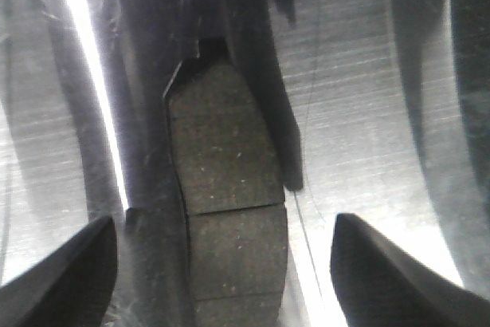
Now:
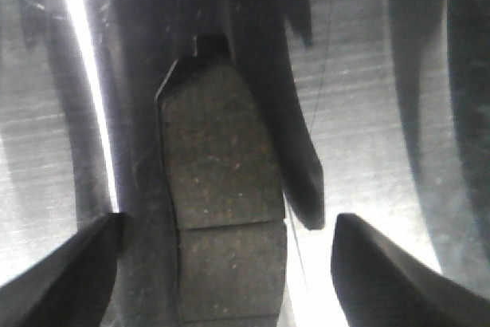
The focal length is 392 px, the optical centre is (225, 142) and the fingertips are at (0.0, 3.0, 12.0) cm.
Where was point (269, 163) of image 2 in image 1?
[268, 151]
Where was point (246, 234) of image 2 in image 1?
[249, 217]
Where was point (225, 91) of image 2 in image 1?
[225, 87]
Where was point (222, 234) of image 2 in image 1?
[228, 218]
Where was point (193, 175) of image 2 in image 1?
[199, 164]
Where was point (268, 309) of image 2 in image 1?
[272, 286]
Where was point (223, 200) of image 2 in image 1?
[228, 187]
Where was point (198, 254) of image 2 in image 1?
[206, 236]
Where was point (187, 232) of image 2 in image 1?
[196, 217]
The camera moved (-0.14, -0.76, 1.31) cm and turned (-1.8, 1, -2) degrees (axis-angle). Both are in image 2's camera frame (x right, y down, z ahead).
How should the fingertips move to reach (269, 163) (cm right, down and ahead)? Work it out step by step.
In image 1: (268, 151)
Lens distortion: small
With the camera's turn undone = (268, 151) rotated by (1.8, -1, 2) degrees = (261, 140)
Parallax in y = 140 - 163 = -23 px
Pixels from centre = 140 - 142 = -2 px
Depth = (focal length * move down - pixels from centre * move ahead) / parallax = (392 * (-0.76) - (-2) * 1.31) / (-23) = (-297.92 - (-2.62)) / (-23) = -295.3 / (-23) = 12.8 cm
Right of the camera = (x - centre x) * depth / focal length = (269 - 225) * 12.8 / 392 = 1.4 cm
Down from the camera = (y - centre y) * depth / focal length = (163 - 142) * 12.8 / 392 = 0.7 cm
Offset = (right, down, depth) - fingertips = (1.4, 0.7, 12.8) - (0.0, 3.0, 12.0) = (1.4, -2.3, 0.8) cm
Would closing now pinch that exact spot? no
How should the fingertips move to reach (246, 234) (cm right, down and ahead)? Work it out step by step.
In image 1: (249, 217)
Lens distortion: small
With the camera's turn undone = (249, 217) rotated by (1.8, -1, 2) degrees = (240, 205)
Parallax in y = 205 - 234 = -29 px
Pixels from centre = 205 - 142 = 63 px
Depth = (focal length * move down - pixels from centre * move ahead) / parallax = (392 * (-0.76) - 63 * 1.31) / (-29) = (-297.92 - 82.53) / (-29) = -380.45 / (-29) = 13.1 cm
Right of the camera = (x - centre x) * depth / focal length = (246 - 225) * 13.1 / 392 = 0.7 cm
Down from the camera = (y - centre y) * depth / focal length = (234 - 142) * 13.1 / 392 = 3.1 cm
Offset = (right, down, depth) - fingertips = (0.7, 3.1, 13.1) - (0.0, 3.0, 12.0) = (0.7, 0.1, 1.1) cm
Would closing now pinch that exact spot? maybe
